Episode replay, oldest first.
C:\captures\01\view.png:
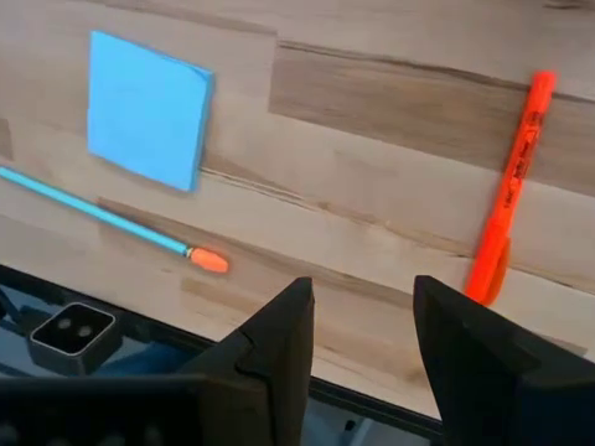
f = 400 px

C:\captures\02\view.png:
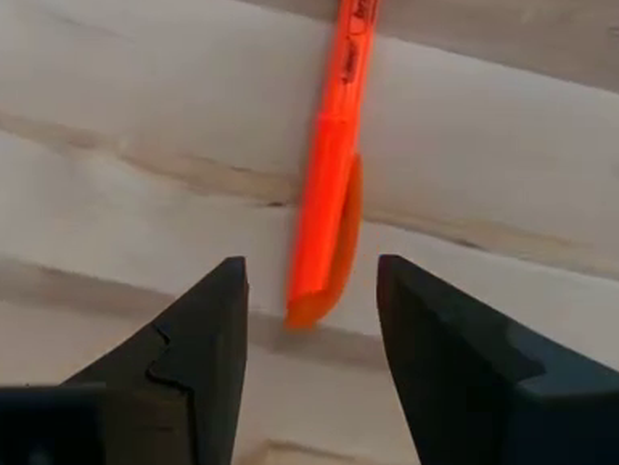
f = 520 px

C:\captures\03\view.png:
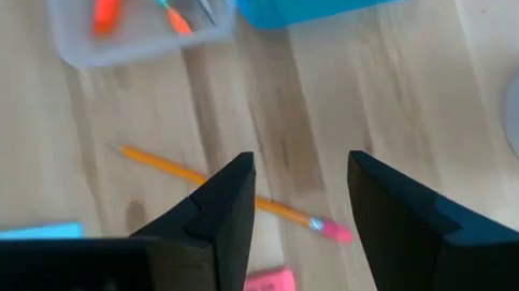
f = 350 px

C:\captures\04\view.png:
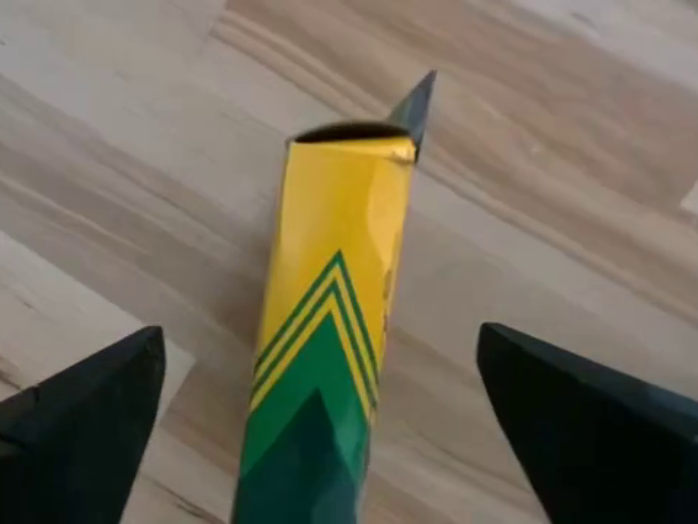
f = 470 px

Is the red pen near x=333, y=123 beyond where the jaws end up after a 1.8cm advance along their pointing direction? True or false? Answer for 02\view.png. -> True.
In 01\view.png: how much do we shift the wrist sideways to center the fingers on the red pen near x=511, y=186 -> Roughly 8.3cm to the right.
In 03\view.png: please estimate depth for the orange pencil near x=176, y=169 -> Around 27.5cm.
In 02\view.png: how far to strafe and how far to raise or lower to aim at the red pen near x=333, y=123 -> Move 0.7cm to the right and 2.2cm up.
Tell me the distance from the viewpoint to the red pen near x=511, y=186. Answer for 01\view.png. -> 20.8cm.
